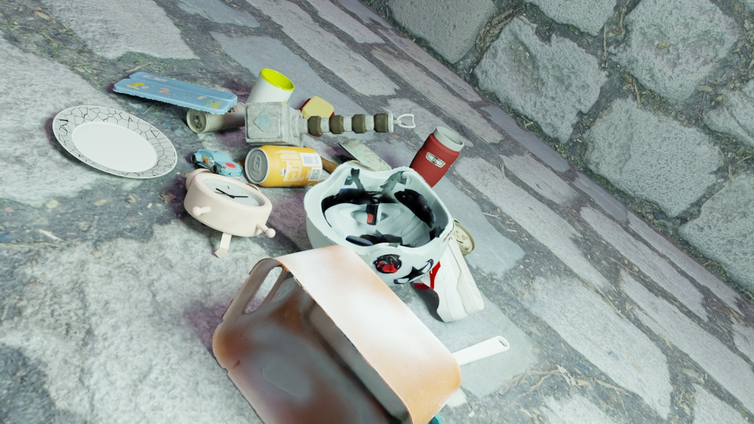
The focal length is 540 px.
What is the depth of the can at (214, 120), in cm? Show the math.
Opposite edges: (186, 122), (244, 114)
True size parallel to the image plane ~ 12.0 cm
Apparent size = sqrt((244 - 186)**2 + (122 - 114)**2) = 59 px
Distance from the camera = focal length * true size / apparent size = 540 * 12.0 / 59 = 109.8 cm
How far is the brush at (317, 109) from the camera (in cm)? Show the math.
Opposite edges: (300, 110), (333, 108)
True size parallel to the image plane ~ 8.7 cm
Apparent size = sqrt((333 - 300)**2 + (110 - 108)**2) = 33 px
Distance from the camera = focal length * true size / apparent size = 540 * 8.7 / 33 = 142.4 cm
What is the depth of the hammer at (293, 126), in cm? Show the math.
Opposite edges: (245, 119), (415, 127)
True size parallel to the image plane ~ 33.8 cm
Apparent size = sqrt((415 - 245)**2 + (127 - 119)**2) = 170 px
Distance from the camera = focal length * true size / apparent size = 540 * 33.8 / 170 = 107.4 cm
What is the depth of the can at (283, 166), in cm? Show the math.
Opposite edges: (243, 166), (322, 166)
True size parallel to the image plane ~ 15.5 cm
Apparent size = 322 - 243 = 79 px
Distance from the camera = focal length * true size / apparent size = 540 * 15.5 / 79 = 105.9 cm
